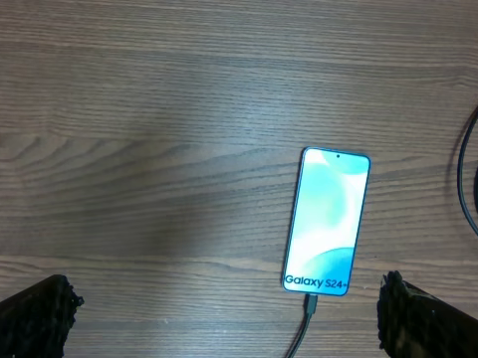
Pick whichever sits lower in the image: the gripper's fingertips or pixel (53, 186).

the gripper's fingertips

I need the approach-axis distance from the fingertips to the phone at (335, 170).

242 mm

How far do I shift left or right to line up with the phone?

right: 110 mm

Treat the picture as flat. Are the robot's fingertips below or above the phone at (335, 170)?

below

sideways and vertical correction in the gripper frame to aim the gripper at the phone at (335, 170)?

right: 110 mm, down: 70 mm

